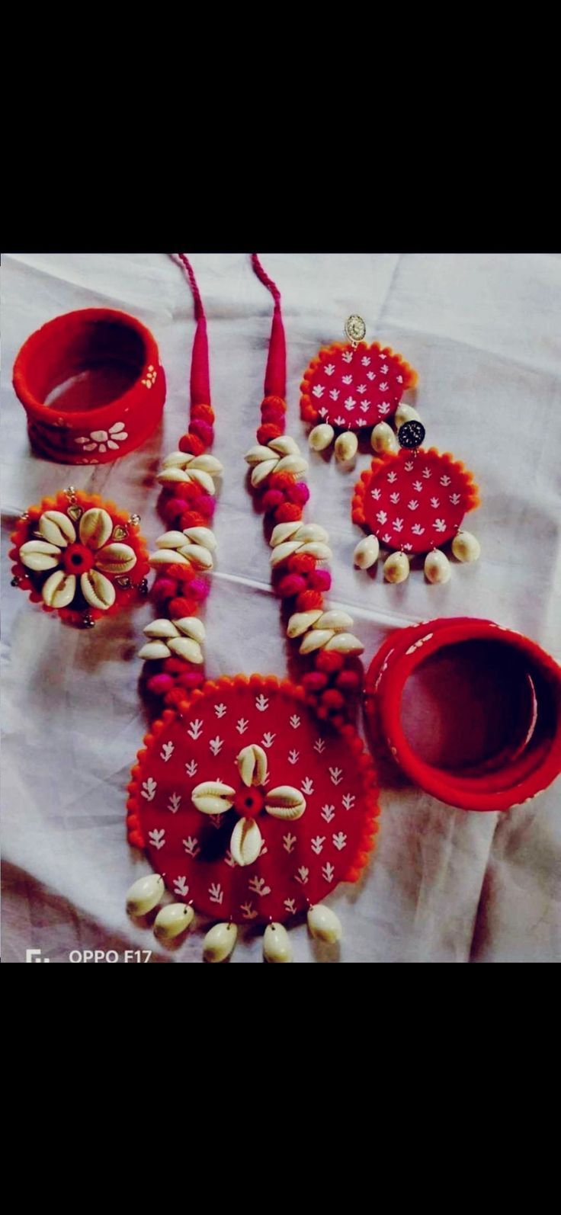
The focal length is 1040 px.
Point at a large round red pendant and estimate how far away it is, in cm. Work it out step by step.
Position in the image: (286, 841)
Edge pixels: (147, 746), (366, 858)
Apparent span = sqrt((366 - 147)^2 + (858 - 746)^2) = 246 px
True span: about 9.1 cm
Depth = focal length * true span / apparent span = 1040 * 9.1 / 246 = 38.5 cm
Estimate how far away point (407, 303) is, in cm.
48.3
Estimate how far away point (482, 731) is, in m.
0.381
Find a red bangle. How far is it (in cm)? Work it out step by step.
Position in the image: (90, 386)
Edge pixels: (69, 463), (110, 309)
Apparent span = sqrt((110 - 69)^2 + (463 - 309)^2) = 159 px
True span: about 6.7 cm
Depth = focal length * true span / apparent span = 1040 * 6.7 / 159 = 43.8 cm
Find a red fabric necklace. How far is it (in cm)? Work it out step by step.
Position in the image: (245, 736)
Edge pixels: (181, 255), (268, 960)
Apparent span = sqrt((268 - 181)^2 + (960 - 255)^2) = 710 px
True span: about 26.5 cm
Depth = focal length * true span / apparent span = 1040 * 26.5 / 710 = 38.8 cm
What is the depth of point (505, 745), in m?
0.374
